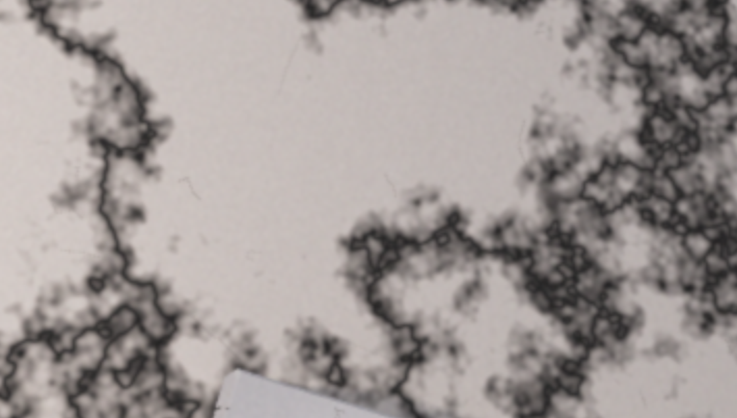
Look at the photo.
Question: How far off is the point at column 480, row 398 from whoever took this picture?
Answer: Estimated at 36.2 cm.

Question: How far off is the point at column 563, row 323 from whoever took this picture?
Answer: Estimated at 37.2 cm.

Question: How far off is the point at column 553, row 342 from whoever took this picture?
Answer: Estimated at 37.0 cm.

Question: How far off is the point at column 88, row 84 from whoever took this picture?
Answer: Estimated at 35.6 cm.

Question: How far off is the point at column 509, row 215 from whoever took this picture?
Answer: Estimated at 37.5 cm.

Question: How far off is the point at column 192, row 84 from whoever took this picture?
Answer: Estimated at 36.2 cm.

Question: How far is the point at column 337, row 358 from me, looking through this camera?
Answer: Maybe 35.6 cm.

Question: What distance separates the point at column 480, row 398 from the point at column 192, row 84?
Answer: Looks like 12.4 cm.

